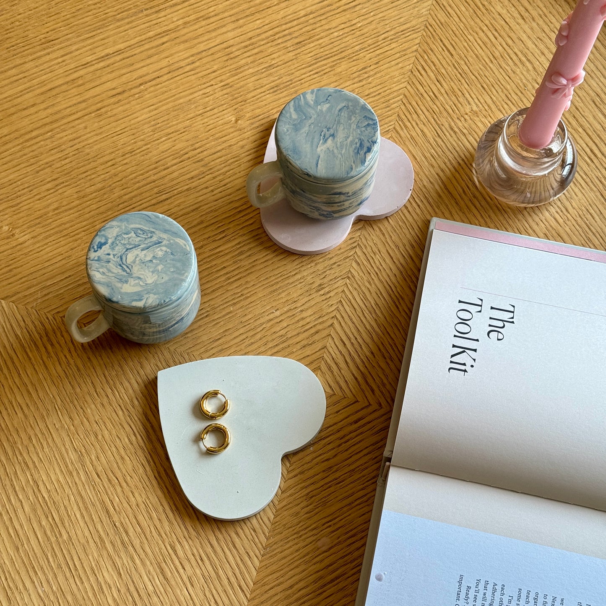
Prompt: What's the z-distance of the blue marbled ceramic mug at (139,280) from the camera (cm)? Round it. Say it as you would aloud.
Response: fifty-six centimetres

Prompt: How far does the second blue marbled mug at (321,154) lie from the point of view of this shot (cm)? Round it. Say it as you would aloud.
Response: fifty-seven centimetres

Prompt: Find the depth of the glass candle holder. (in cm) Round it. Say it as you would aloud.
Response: sixty-two centimetres

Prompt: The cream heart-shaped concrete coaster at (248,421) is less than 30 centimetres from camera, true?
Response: nope

